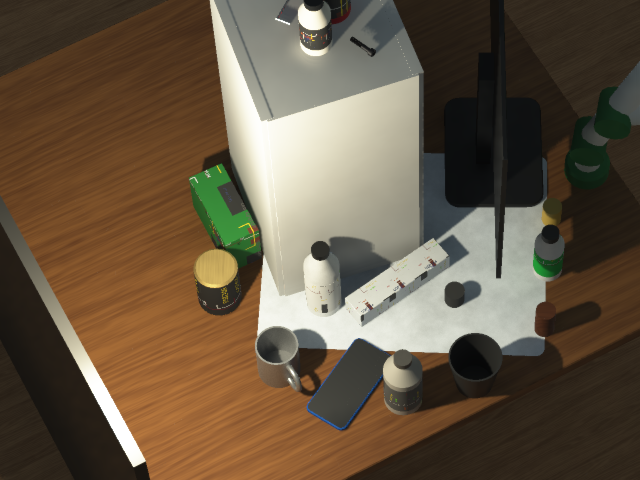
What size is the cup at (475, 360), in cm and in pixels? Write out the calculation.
Physical size ≈ 10.5 cm
Endpoints: (467, 334), (487, 393)
Size in pixels = √((487 − 467)² + (393 − 334)²) = 62 px
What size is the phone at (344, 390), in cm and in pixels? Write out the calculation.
Physical size ≈ 15.8 cm
Endpoints: (323, 420), (376, 347)
Size in pixels = √((376 − 323)² + (420 − 347)²) = 90 px
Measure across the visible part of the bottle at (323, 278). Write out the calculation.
Physical size ≈ 5.8 cm
Endpoints: (304, 280), (339, 277)
Size in pixels = √((339 − 304)² + (280 − 277)²) = 35 px
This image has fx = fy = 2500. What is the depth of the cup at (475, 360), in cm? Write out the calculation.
Depth = focal length × physical size / size in pixels = 2500 × 10.5 / 62 = 423.4 cm
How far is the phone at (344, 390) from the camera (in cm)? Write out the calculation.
Depth = focal length × physical size / size in pixels = 2500 × 15.8 / 90 = 438.9 cm
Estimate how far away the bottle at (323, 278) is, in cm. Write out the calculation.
Depth = focal length × physical size / size in pixels = 2500 × 5.8 / 35 = 414.3 cm
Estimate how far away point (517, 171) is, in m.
4.34
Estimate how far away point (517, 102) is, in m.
4.41
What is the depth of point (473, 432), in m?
4.80
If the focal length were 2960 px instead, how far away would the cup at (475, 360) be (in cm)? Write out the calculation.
Depth = focal length × physical size / size in pixels = 2960 × 10.5 / 62 = 501.3 cm
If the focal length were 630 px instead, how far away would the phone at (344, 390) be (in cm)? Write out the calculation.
Depth = focal length × physical size / size in pixels = 630 × 15.8 / 90 = 110.6 cm
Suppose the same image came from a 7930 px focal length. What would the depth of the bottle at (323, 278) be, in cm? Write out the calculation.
Depth = focal length × physical size / size in pixels = 7930 × 5.8 / 35 = 1314.1 cm
